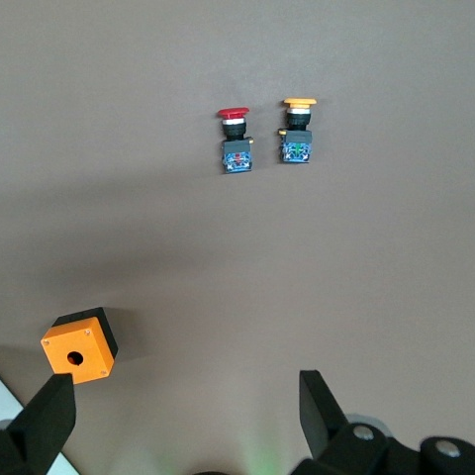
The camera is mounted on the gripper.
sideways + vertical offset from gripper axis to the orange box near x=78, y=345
left 164 mm, down 122 mm
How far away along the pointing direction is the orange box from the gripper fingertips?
335 mm
